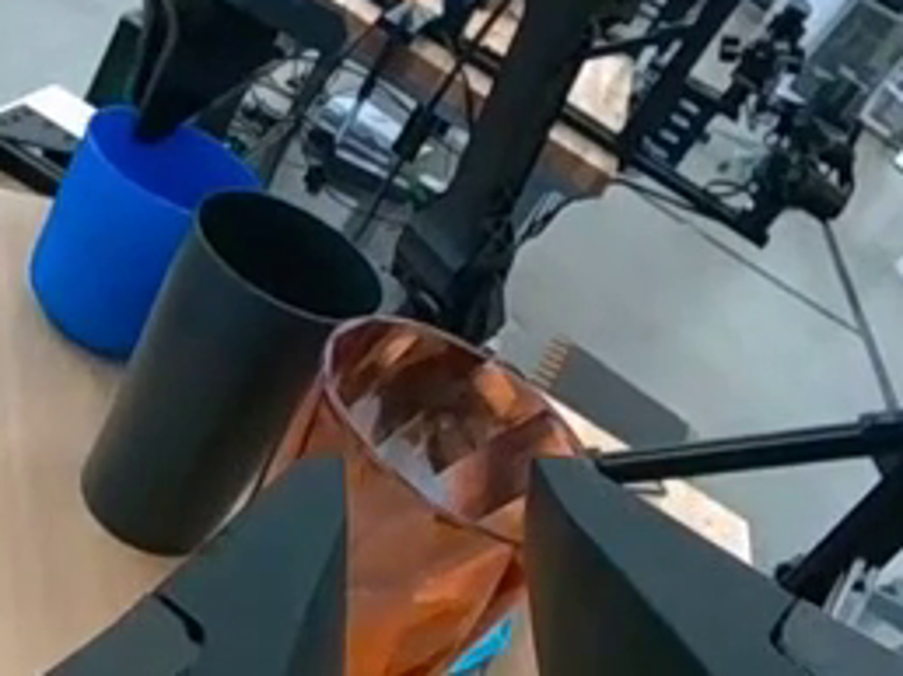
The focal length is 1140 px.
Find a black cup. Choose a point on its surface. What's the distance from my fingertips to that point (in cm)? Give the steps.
Where the fingertips would meet: at (455, 512), depth ≈ 11.0 cm
Black cup: at (215, 429), depth ≈ 40.7 cm
Forward = object depth - fingertip depth = 40.7 - 11.0 = 29.7 cm
Right of the fingertips ≈ -5.8 cm
Down from the fingertips ≈ 2.2 cm
Total distance = √(forward² + right² + down²) = √(29.7² + (-5.8)² + 2.2²) = 30.3 cm
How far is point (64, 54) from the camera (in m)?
3.390
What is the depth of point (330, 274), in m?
0.437
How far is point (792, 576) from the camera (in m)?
0.879
